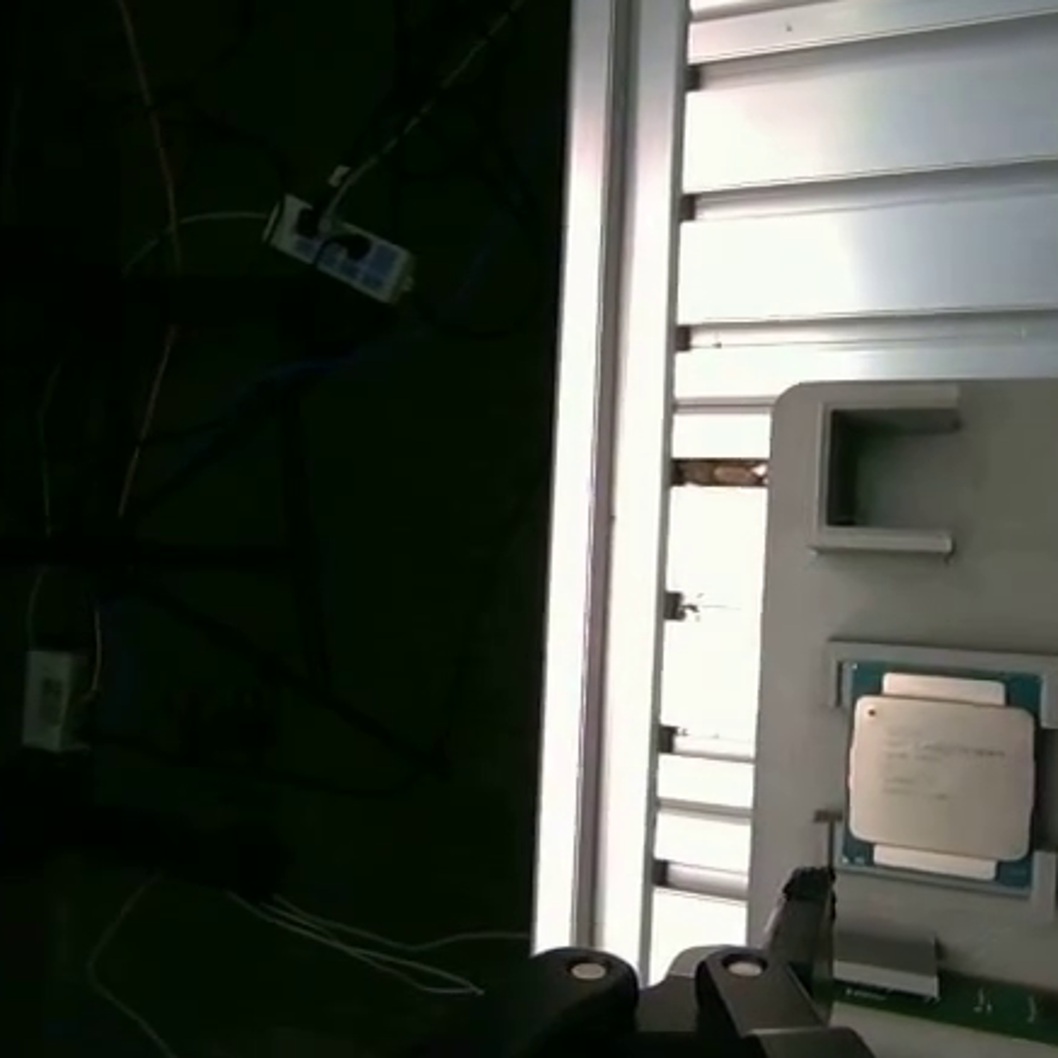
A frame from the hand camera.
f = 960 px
> How wide is the small square silver-topped cpu from the gripper's point of view? Use a full sentence.
Side to side, the width of the small square silver-topped cpu is about 1.7in.
> camera to the small square silver-topped cpu distance pls
Use a full sentence.
The image puts the small square silver-topped cpu at a depth of 9.6in.
